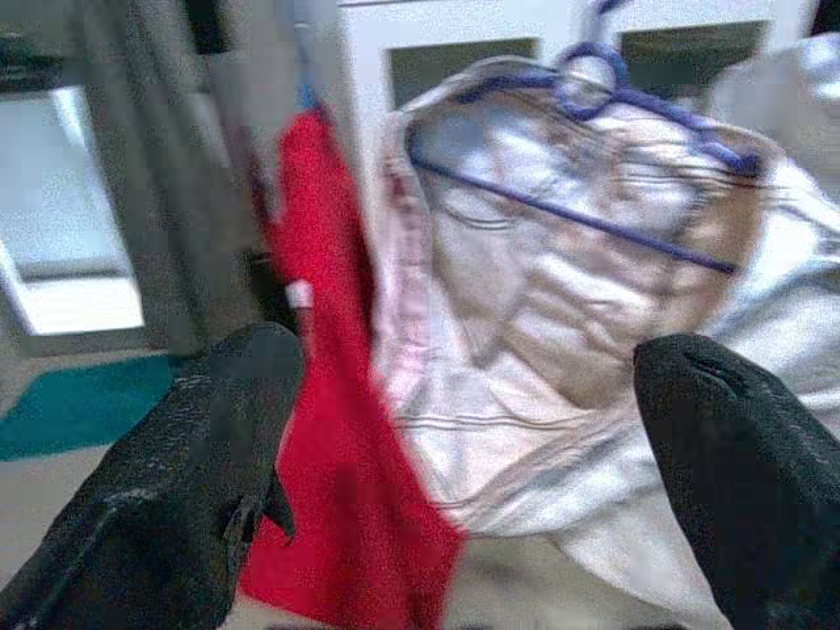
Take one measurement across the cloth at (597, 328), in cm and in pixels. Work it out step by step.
Physical size ~ 26.2 cm
Endpoints: (532, 533), (664, 121)
Size in the image = sqrt((664 - 532)**2 + (533 - 121)**2) = 433 px
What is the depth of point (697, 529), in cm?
7.9
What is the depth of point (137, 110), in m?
1.048
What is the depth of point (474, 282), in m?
0.450
